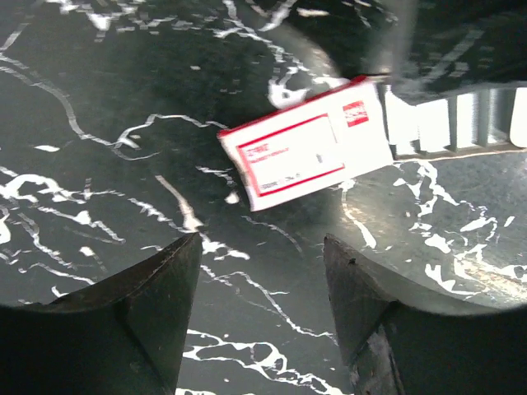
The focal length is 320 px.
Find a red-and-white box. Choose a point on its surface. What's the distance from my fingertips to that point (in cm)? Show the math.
Where the fingertips would meet: pixel (260, 242), depth ≈ 14.9 cm
Red-and-white box: pixel (323, 141), depth ≈ 14.0 cm
Ahead = object depth − fingertip depth = 14.0 − 14.9 = -0.9 cm
Right of the fingertips ≈ 2.7 cm
Down from the fingertips ≈ -4.5 cm
Total distance = √(ahead² + right² + down²) = √((-0.9)² + 2.7² + (-4.5)²) = 5.3 cm
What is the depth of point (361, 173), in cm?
14.5
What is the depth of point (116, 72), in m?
0.145
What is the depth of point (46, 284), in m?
0.191
